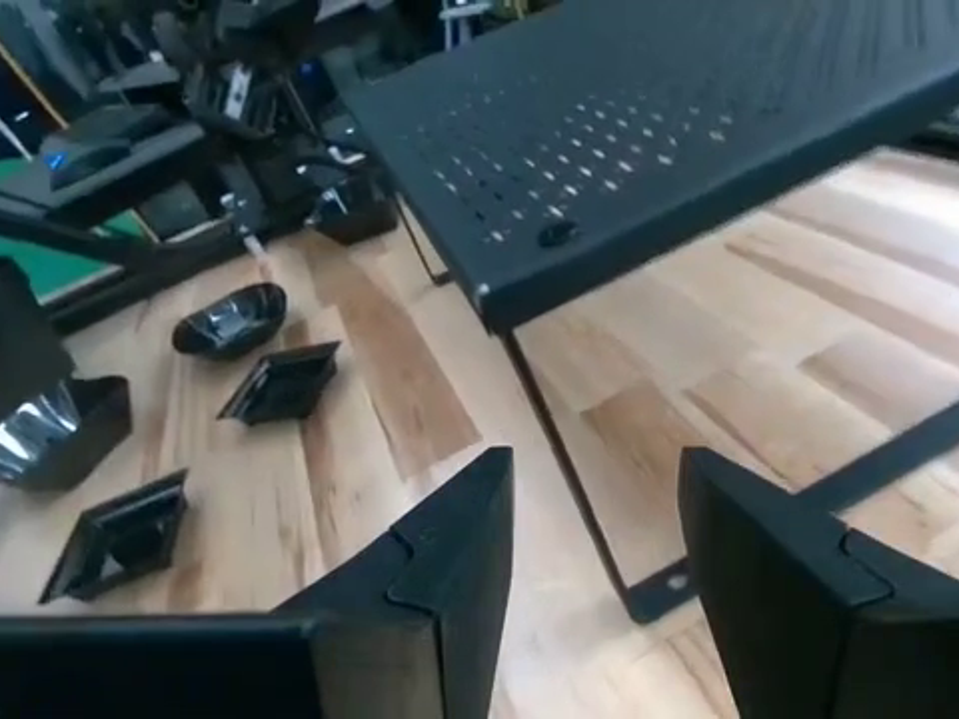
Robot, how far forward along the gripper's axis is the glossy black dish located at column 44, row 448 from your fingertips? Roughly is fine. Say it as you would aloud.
Twenty-six centimetres.
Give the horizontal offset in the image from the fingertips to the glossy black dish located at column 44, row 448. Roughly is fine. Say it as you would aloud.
Thirty-two centimetres left.
